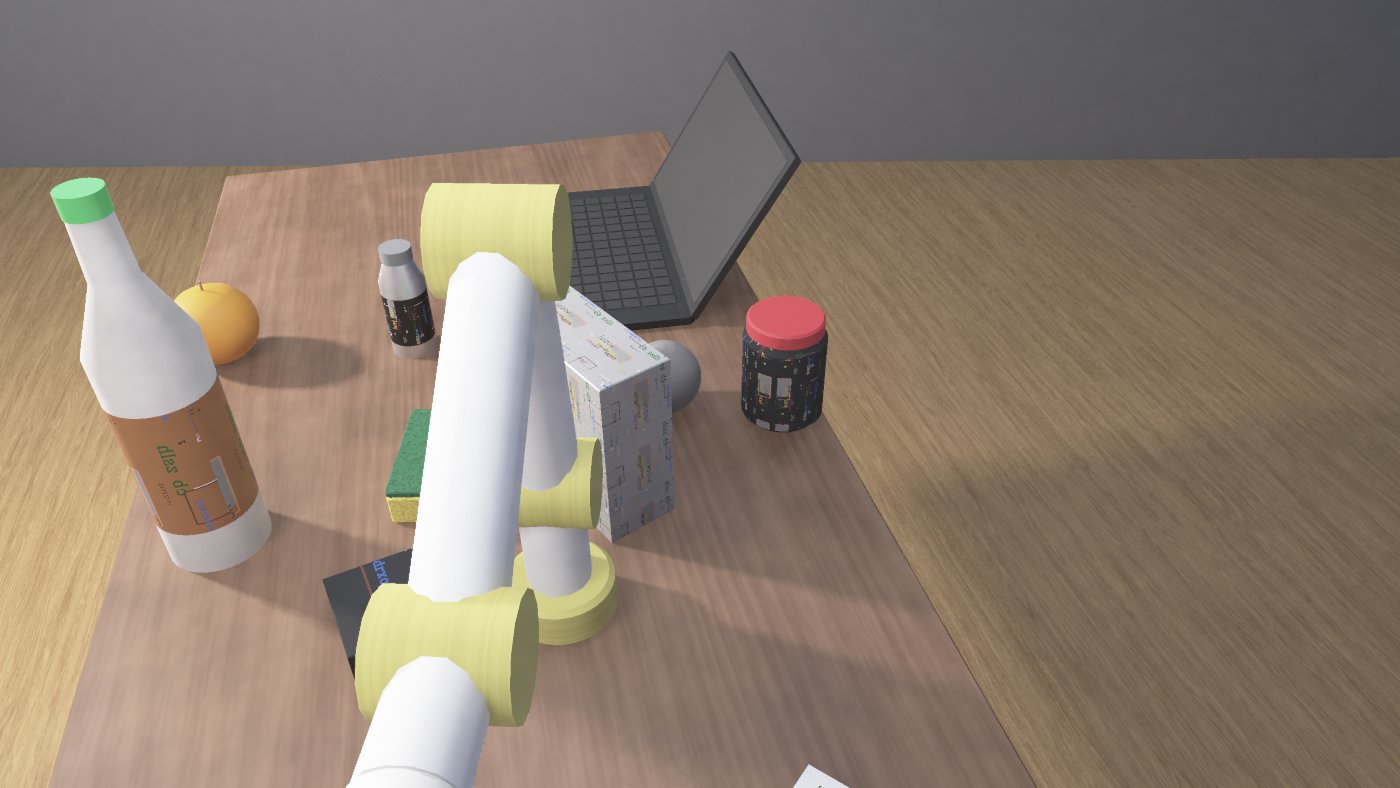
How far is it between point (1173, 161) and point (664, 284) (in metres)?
3.01

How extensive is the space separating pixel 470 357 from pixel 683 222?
0.69 meters

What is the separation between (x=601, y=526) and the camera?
792 mm

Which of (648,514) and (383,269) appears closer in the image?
(648,514)

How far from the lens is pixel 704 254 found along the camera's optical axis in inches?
41.53

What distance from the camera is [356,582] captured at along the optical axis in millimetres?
720

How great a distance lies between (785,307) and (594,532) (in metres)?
0.25

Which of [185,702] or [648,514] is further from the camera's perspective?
[648,514]

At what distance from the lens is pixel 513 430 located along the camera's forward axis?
0.47 m

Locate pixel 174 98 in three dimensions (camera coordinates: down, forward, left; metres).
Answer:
(-0.988, 3.354, 1.758)

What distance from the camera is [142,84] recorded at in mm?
3325

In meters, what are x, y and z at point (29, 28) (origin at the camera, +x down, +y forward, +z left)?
(-1.172, 3.215, 2.150)

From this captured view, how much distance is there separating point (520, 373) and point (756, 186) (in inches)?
22.51

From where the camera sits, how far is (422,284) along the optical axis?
0.96 m

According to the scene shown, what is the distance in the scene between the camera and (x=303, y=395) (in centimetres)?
94.8

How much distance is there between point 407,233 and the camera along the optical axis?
1.21 meters

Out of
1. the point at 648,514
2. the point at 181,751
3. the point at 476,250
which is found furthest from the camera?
the point at 648,514
